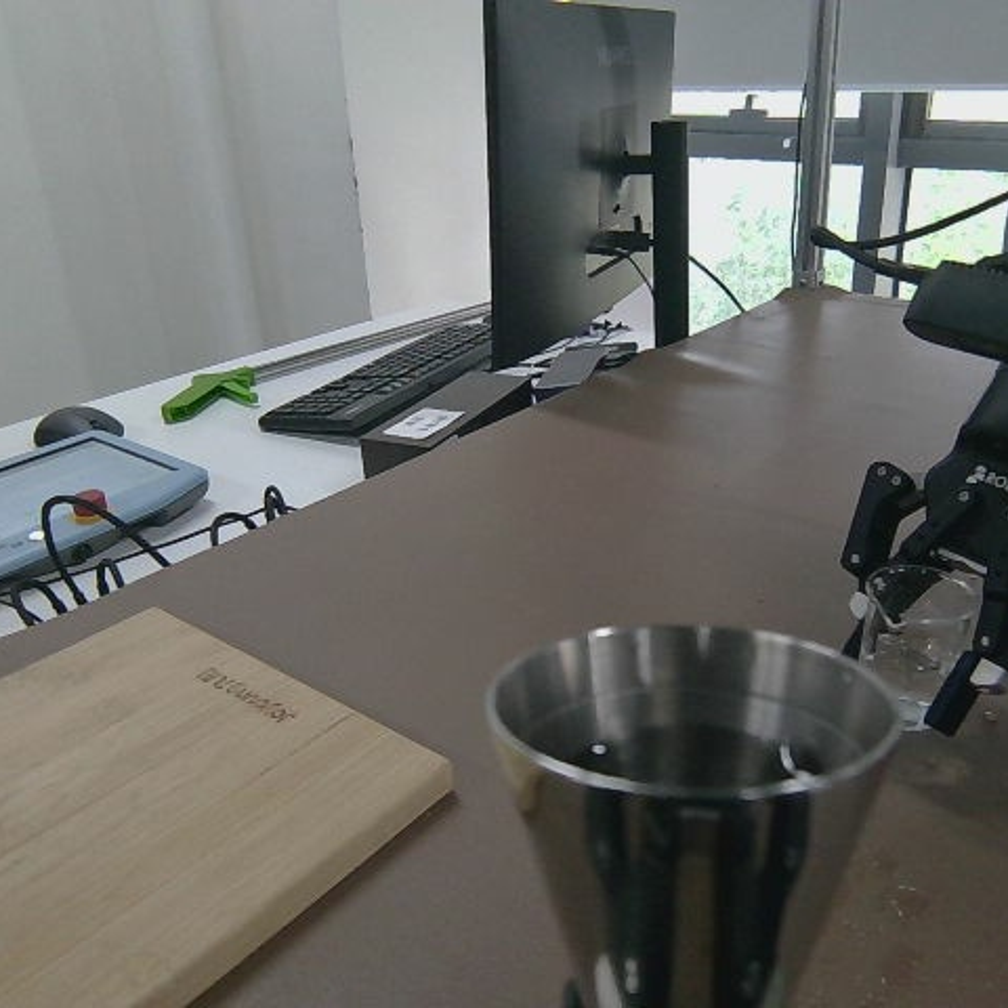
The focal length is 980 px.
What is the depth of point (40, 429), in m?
1.122
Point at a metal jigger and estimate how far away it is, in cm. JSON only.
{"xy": [691, 767], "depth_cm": 24.3}
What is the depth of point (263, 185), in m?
2.392
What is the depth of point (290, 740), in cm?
45.5
